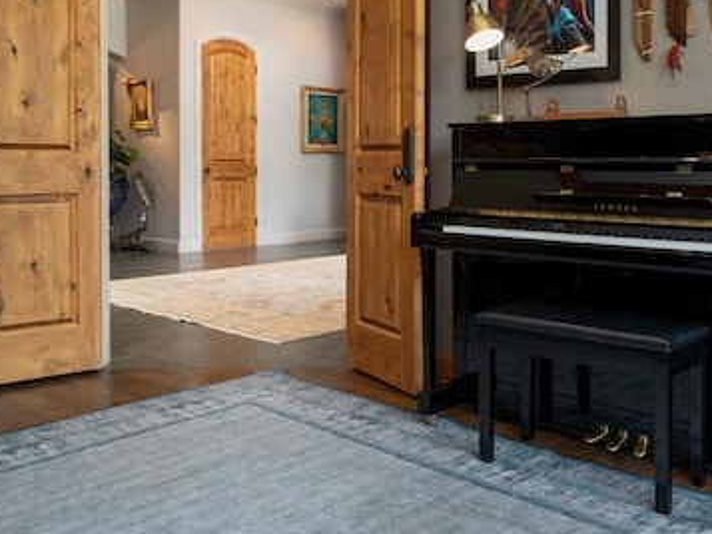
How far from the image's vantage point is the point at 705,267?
85.2 inches

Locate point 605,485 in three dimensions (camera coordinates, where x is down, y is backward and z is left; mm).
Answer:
(638, -2434, -732)

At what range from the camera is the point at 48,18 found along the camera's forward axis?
363 cm

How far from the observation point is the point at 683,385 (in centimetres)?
253

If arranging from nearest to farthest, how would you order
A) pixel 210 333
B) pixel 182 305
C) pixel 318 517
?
pixel 318 517, pixel 210 333, pixel 182 305

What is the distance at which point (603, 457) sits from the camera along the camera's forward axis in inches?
105

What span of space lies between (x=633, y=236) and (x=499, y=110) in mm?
1032

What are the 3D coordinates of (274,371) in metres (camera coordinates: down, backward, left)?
(0.47, -3.80, 0.37)

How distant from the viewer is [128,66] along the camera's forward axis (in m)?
9.39

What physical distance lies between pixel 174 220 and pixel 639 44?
6.80m

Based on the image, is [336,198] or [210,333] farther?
[336,198]

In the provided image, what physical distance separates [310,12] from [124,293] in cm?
515

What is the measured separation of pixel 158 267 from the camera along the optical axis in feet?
25.0

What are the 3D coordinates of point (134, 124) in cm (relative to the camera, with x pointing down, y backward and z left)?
(-161, -933, 248)

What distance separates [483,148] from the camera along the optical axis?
297 cm

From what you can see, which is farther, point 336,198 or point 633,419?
point 336,198

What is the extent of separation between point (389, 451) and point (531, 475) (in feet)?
1.57

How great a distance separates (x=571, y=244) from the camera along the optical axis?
2.46m

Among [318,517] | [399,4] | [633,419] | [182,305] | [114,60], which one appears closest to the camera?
[318,517]

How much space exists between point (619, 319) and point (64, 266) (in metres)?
2.50

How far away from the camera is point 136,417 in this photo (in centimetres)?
317

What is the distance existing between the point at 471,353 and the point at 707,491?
43.0 inches

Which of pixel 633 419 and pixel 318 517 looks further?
pixel 633 419
